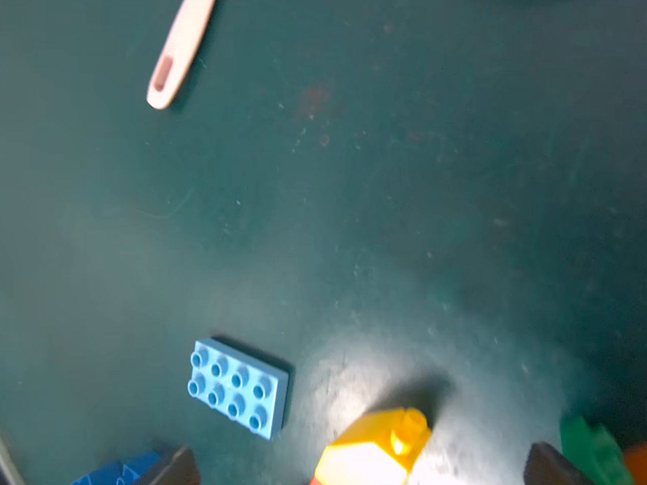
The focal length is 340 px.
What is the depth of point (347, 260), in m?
0.167
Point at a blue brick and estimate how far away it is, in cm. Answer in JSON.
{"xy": [236, 384], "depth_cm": 18.8}
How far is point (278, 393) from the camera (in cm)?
18.0
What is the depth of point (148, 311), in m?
0.245
